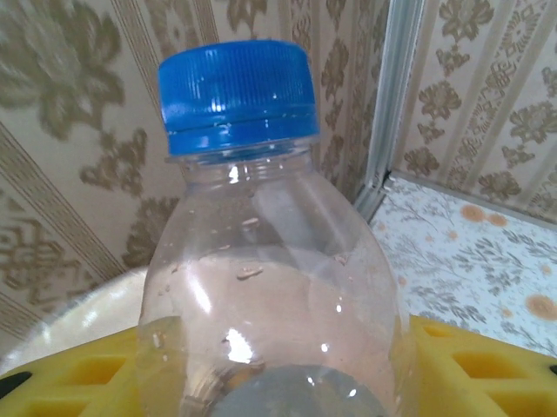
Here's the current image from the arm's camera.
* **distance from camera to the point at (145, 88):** 20 cm.
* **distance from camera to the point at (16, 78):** 15 cm.
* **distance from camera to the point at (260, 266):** 7 cm.
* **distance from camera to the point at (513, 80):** 48 cm.
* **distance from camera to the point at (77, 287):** 21 cm.
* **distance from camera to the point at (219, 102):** 7 cm.
